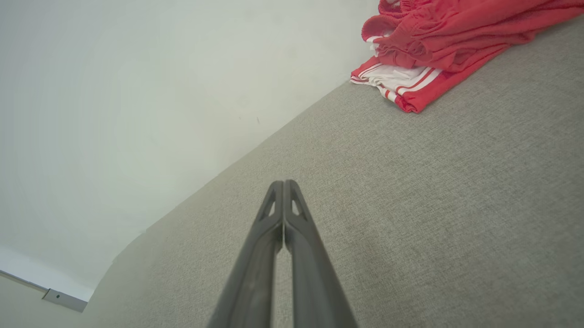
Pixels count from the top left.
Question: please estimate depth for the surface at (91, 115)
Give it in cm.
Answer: 58.0

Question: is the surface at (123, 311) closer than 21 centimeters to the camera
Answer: Nope

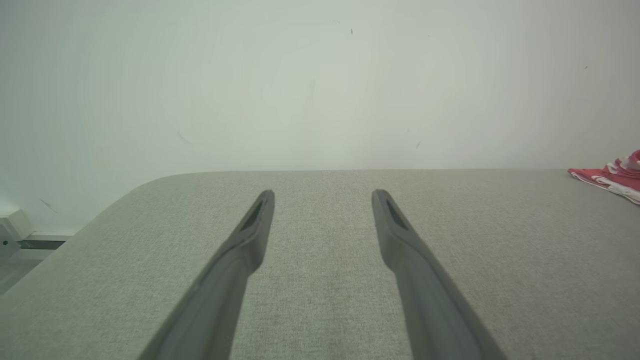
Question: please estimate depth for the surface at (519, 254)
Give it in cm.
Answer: 26.3

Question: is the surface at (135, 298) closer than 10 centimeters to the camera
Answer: Nope

